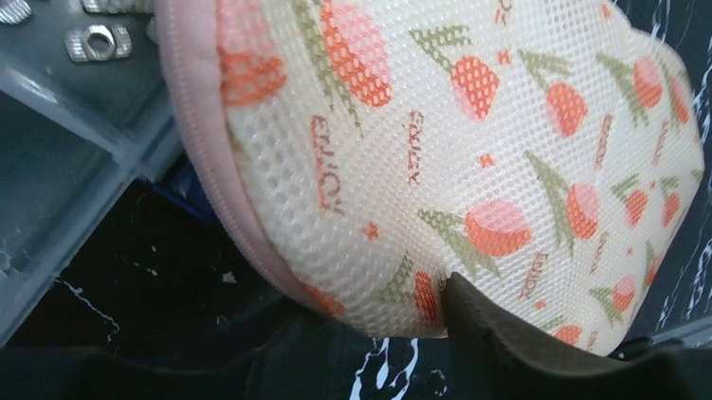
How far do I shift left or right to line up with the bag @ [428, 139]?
Right by 1.3 centimetres.
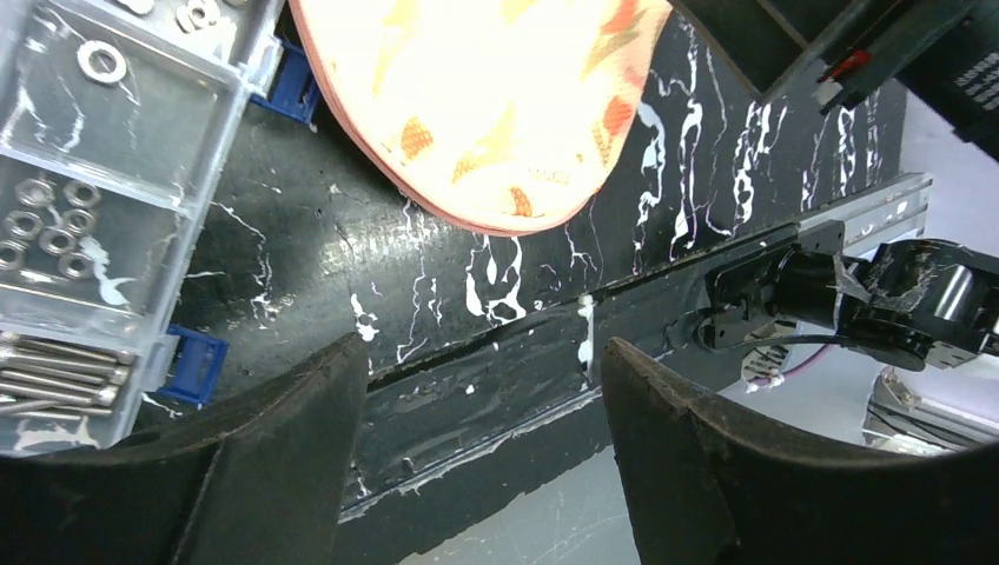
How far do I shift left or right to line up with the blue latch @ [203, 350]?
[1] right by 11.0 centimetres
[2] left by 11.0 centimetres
2
